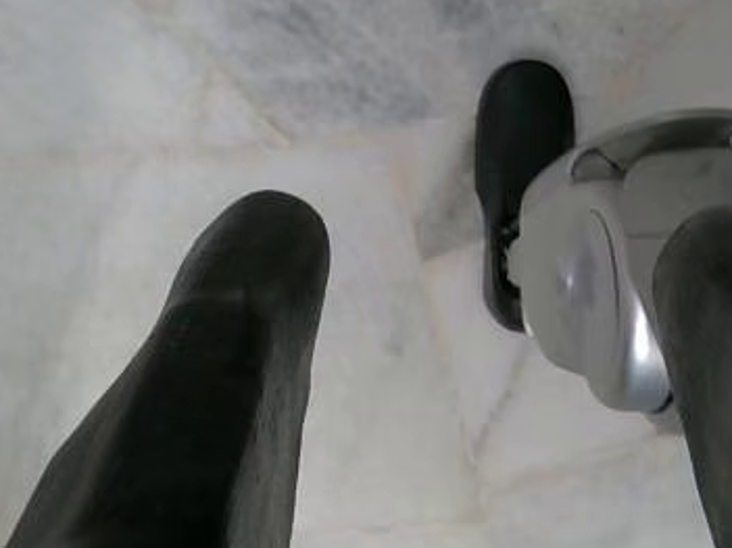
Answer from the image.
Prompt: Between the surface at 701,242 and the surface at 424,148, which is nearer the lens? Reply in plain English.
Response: The surface at 701,242, by the look of it.

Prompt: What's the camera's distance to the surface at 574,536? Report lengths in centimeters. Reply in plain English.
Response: It's 68.5 centimeters away.

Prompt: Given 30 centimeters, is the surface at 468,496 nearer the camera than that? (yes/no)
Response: No.

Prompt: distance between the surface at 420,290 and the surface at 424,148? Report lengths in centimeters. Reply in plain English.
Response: Estimated: 10.7 centimeters.

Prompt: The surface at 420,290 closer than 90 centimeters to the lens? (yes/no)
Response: Yes.

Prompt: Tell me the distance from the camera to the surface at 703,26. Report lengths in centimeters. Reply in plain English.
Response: 58.1 centimeters from the camera.

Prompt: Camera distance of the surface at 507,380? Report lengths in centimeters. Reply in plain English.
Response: About 65.4 centimeters.

